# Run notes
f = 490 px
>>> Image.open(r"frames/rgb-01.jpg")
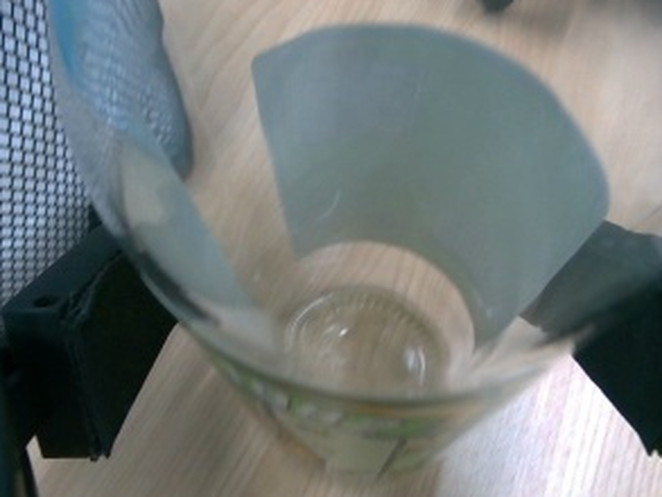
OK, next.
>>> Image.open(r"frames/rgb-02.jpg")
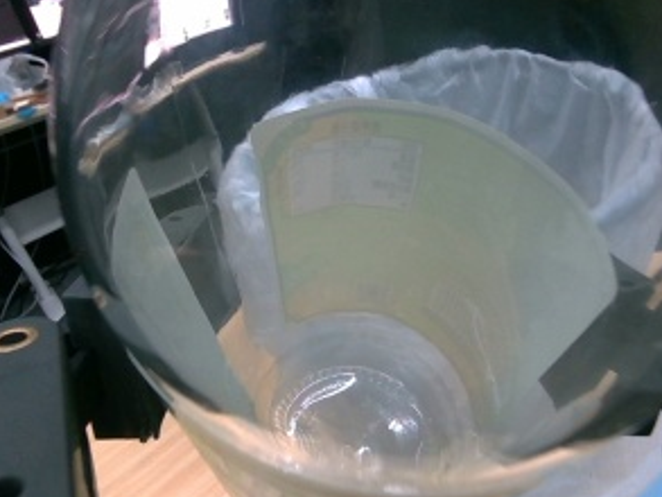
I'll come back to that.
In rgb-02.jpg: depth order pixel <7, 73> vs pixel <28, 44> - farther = pixel <28, 44>
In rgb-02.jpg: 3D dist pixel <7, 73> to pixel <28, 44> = 290 millimetres
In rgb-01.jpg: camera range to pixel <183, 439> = 149 millimetres
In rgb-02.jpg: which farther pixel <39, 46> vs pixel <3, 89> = pixel <39, 46>
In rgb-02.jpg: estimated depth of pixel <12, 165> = 1737 millimetres
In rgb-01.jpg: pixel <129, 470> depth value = 145 millimetres
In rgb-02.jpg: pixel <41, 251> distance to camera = 1858 millimetres
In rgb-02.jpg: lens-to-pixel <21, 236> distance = 1681 millimetres
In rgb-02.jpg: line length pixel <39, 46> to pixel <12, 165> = 426 millimetres
